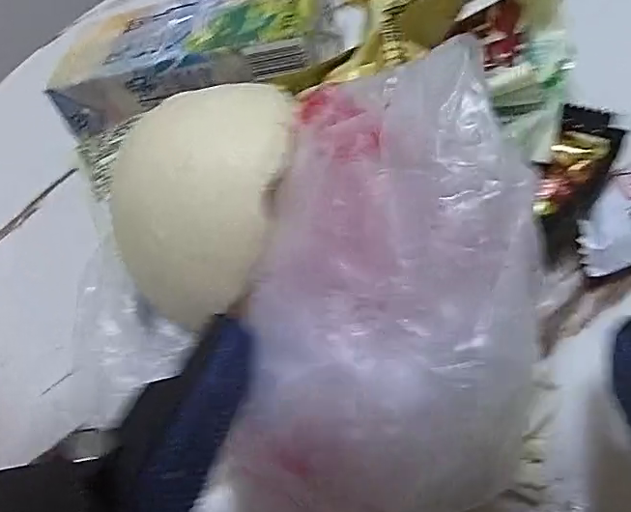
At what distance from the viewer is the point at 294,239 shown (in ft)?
0.357

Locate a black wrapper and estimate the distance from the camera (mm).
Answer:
(577, 168), 153 mm

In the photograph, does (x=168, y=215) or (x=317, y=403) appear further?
(x=168, y=215)

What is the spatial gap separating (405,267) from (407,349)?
14mm

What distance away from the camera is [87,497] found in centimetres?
7.4

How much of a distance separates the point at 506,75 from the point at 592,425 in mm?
96

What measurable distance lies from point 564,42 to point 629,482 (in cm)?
12.5

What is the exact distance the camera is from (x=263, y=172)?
0.379ft

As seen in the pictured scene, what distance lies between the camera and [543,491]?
0.130 meters

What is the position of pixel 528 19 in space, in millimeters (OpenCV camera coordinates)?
(63, -71, 162)

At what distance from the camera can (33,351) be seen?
0.200m

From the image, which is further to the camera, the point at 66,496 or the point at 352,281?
the point at 352,281

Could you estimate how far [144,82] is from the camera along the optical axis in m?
0.210

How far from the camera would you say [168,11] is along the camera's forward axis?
22.9 cm

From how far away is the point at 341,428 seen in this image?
0.319 ft

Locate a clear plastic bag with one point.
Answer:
(393, 285)

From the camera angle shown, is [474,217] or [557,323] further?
[557,323]

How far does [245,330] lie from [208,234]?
0.072ft

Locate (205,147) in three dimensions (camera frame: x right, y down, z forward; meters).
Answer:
(-0.023, -0.021, 0.119)
